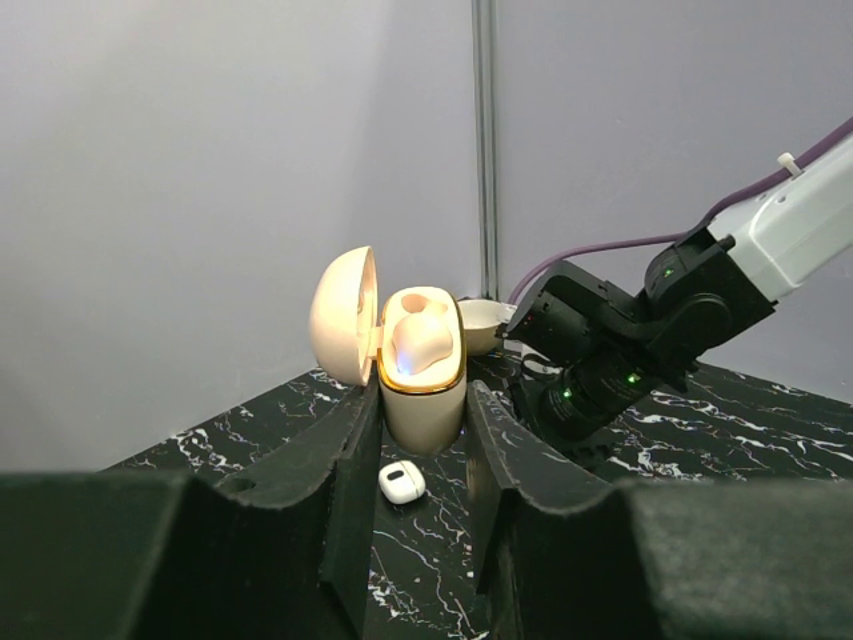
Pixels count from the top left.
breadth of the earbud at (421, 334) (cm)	1.4
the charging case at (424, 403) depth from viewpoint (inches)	5.0
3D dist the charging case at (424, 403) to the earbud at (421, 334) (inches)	0.7
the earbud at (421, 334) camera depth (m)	0.132
